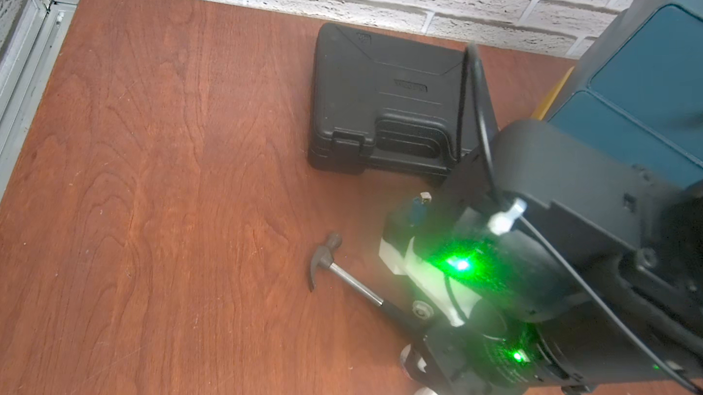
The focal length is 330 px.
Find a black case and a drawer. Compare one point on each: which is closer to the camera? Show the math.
Black case: at (389, 84), depth ≈ 39.6 cm
Drawer: at (681, 68), depth ≈ 26.0 cm
Depths: 26.0 < 39.6
Closer to the camera: drawer
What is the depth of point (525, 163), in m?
0.14
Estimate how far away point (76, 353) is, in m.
0.29
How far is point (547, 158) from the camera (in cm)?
14.8
